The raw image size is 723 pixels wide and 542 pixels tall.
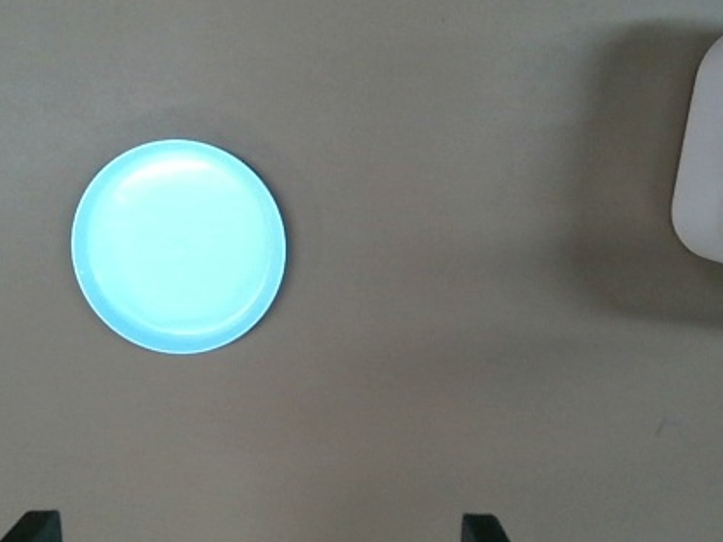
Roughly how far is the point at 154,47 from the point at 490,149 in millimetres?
301

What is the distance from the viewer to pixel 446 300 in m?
0.617

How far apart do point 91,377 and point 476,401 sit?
356 mm

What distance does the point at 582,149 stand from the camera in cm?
60.8

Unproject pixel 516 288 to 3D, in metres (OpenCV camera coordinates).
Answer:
(0.138, 0.016, 0.620)

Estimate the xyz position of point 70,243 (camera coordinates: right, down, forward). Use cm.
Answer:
(-25.9, -2.5, 58.2)

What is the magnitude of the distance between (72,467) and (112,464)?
0.039 meters

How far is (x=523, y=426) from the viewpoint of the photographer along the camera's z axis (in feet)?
2.097

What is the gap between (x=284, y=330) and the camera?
0.608 m

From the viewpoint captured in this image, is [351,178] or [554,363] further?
[554,363]

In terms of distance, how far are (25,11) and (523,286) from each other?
1.615 feet

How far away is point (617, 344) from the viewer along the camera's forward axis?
2.085 ft

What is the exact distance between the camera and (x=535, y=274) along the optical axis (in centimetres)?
62.0

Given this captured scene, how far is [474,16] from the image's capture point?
0.585 m

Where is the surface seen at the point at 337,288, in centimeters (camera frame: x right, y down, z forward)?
(-2.3, 1.6, 60.7)

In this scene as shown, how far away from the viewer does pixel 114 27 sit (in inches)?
22.06

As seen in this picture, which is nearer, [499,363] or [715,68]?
[715,68]

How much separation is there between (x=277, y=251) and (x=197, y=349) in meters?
0.113

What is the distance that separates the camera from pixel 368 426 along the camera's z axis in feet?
2.057

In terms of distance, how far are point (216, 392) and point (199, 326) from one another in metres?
0.065

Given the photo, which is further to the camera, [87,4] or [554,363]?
[554,363]
